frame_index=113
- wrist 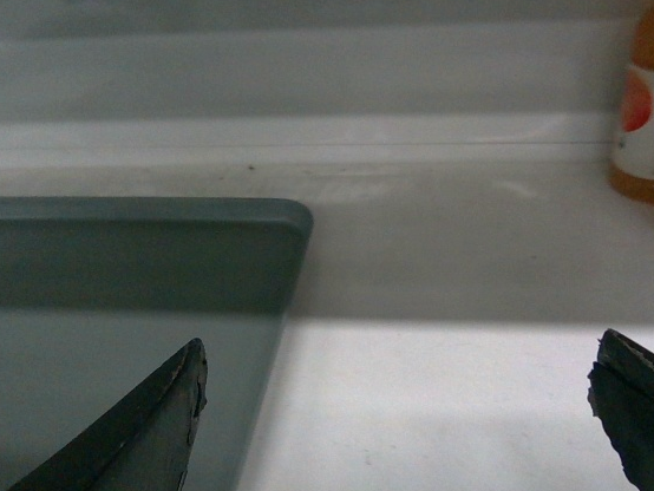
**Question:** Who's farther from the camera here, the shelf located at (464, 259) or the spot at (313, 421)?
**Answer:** the shelf located at (464, 259)

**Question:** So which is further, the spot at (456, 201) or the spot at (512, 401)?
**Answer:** the spot at (456, 201)

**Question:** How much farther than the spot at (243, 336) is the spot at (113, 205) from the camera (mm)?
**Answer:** about 125mm

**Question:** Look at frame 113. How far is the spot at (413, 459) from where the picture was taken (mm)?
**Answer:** about 216mm

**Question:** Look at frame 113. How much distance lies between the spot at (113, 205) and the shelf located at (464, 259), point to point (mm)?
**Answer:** about 292mm

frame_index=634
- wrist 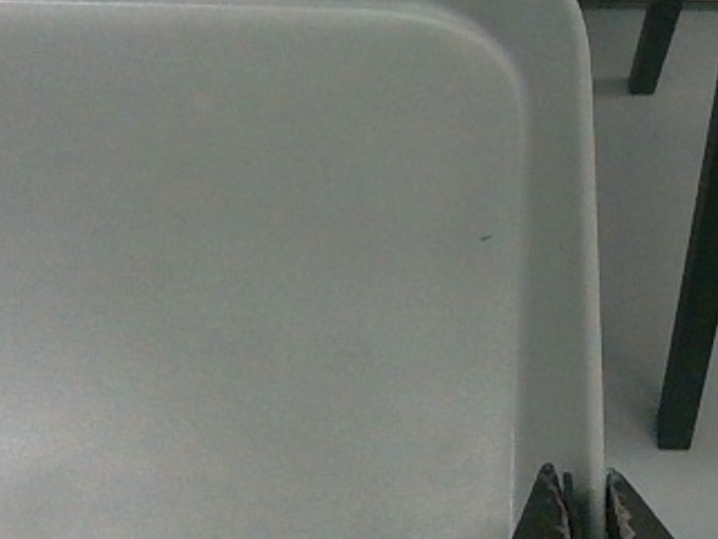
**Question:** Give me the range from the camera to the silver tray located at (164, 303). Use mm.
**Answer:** about 129mm

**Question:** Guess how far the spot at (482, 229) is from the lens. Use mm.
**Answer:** about 132mm

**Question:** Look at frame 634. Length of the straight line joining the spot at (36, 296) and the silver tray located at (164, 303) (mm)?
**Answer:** about 18mm

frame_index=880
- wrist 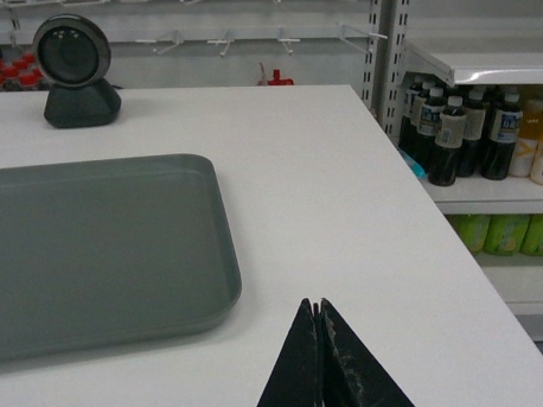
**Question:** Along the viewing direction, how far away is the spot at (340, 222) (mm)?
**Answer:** about 426mm

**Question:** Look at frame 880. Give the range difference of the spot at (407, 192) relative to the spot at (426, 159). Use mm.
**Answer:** about -705mm

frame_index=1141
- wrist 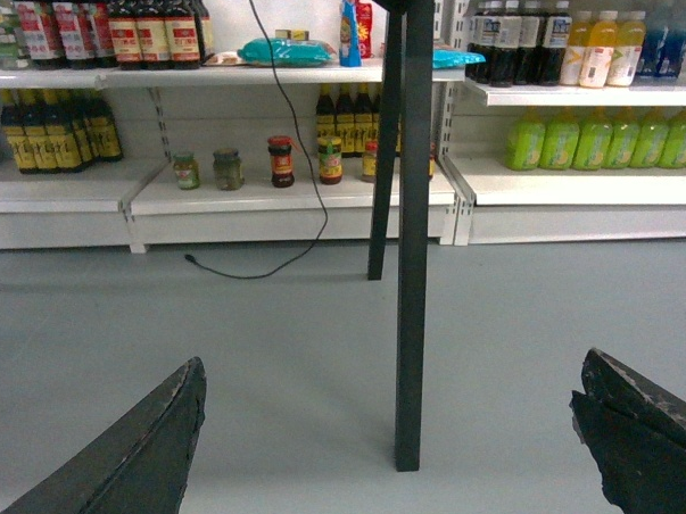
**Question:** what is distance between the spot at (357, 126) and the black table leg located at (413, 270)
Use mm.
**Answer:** about 961mm

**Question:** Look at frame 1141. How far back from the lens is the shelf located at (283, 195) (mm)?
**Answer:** about 1286mm

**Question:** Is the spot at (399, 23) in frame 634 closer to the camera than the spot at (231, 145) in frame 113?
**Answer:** yep

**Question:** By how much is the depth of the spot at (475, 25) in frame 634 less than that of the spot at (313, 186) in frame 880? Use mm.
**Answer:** 335mm

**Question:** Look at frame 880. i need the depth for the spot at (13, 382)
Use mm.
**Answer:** about 271mm

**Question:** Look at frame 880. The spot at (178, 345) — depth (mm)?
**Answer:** about 296mm

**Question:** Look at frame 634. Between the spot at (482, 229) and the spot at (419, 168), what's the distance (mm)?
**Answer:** about 15mm

